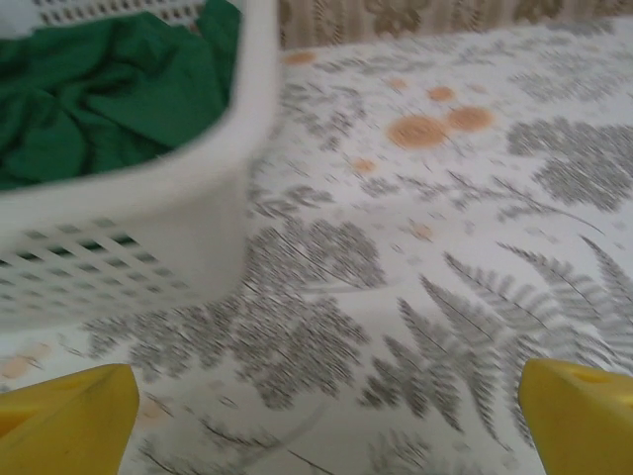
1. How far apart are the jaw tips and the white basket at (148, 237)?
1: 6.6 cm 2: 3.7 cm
1
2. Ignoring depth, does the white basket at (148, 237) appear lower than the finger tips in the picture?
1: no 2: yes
1
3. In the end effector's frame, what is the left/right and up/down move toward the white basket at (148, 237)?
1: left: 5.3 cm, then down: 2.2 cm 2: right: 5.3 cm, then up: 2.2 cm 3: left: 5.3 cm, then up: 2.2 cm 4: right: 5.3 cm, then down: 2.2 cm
3
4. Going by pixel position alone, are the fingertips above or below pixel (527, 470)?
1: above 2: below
1
